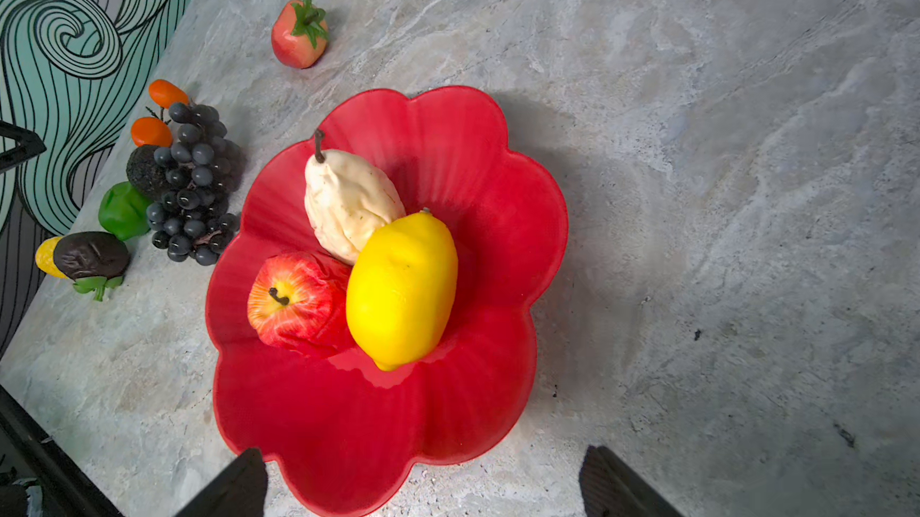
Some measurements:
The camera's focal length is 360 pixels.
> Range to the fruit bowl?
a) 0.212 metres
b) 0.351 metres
a)
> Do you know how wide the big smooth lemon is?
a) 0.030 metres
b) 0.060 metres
b)
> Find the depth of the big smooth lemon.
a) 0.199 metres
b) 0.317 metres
a)
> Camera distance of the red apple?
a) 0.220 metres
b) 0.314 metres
a)
